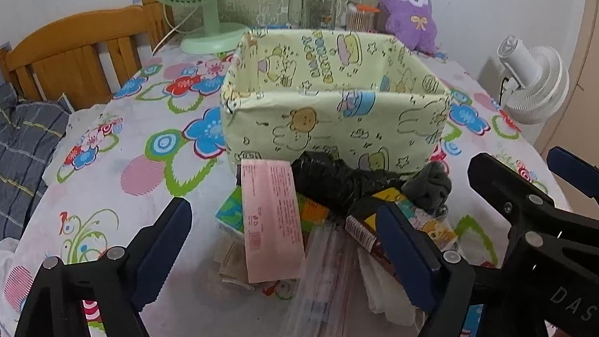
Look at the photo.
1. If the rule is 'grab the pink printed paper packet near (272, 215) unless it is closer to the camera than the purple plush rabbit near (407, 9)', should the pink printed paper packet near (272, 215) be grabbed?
no
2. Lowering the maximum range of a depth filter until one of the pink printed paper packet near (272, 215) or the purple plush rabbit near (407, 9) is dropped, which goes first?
the purple plush rabbit
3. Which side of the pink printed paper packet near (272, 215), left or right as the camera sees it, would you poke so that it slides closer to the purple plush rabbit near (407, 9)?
left
